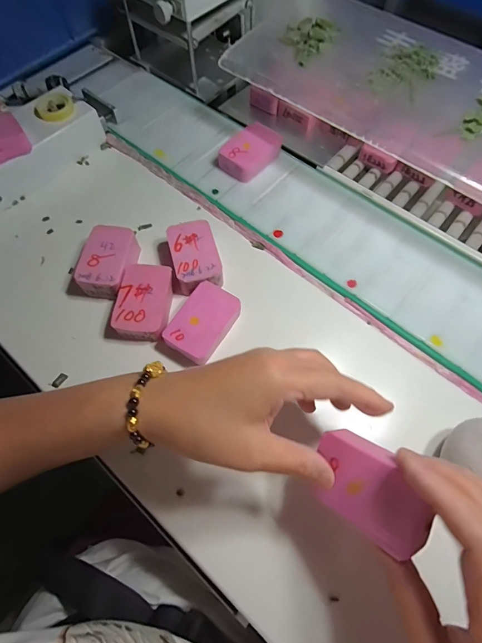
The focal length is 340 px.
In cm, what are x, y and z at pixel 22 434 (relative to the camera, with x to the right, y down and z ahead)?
(-13.5, 7.0, 21.0)

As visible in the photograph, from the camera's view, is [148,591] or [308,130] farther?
[308,130]

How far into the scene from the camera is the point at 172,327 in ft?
1.030

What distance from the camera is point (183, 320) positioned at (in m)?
0.315

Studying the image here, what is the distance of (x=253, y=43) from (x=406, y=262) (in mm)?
285

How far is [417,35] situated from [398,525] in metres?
0.461

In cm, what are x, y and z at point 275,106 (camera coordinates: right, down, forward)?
(4.6, -28.8, 45.8)

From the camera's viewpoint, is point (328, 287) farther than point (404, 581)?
Yes

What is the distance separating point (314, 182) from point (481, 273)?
0.674ft

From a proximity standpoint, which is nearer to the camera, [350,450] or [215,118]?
[350,450]

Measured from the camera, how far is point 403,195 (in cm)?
41.1

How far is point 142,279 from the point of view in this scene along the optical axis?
1.089 feet

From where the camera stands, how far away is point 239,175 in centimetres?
40.3

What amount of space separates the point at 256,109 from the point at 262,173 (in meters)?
0.133

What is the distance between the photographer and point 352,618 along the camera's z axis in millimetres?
244

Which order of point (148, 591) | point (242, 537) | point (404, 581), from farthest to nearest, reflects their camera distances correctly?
point (148, 591) → point (242, 537) → point (404, 581)

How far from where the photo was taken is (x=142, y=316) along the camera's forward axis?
31.7 centimetres

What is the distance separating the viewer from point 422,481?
0.168m

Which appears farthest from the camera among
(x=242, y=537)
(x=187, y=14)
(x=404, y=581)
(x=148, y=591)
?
(x=187, y=14)

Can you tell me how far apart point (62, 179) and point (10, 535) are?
1.379ft

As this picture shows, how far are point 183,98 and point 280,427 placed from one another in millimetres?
449

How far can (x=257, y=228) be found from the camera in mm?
379

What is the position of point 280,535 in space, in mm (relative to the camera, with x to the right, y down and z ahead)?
(31, 165, 264)
